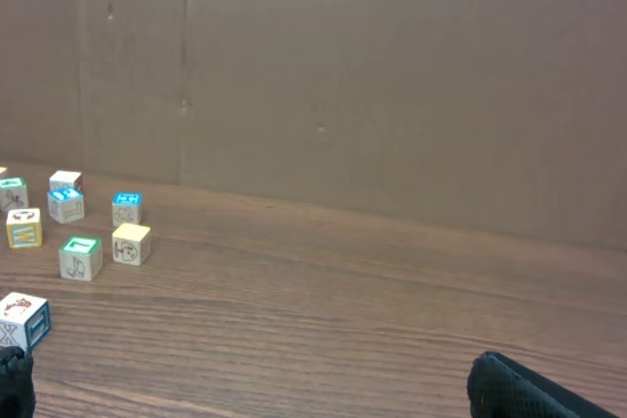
Along the camera's viewing axis, the tree-picture cube seen at (129, 240) is 43.2 cm out.
The width of the tree-picture cube seen at (129, 240) is 3.7 cm.
